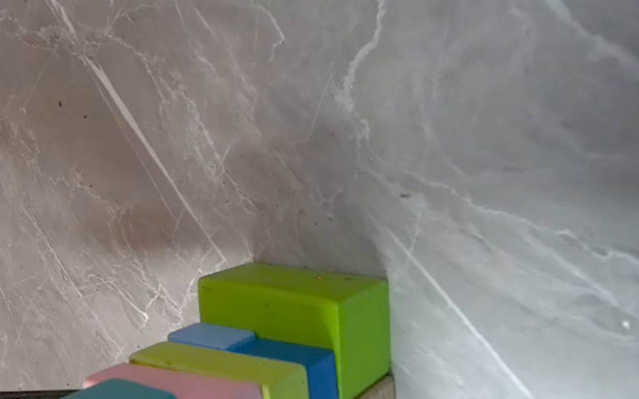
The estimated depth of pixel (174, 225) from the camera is 22 centimetres.
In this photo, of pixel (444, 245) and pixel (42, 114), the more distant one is pixel (42, 114).
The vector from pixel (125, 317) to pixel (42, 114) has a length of 13 centimetres.
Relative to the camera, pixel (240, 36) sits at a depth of 19 centimetres.
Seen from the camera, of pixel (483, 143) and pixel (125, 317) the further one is pixel (125, 317).
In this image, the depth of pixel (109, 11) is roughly 24 centimetres.
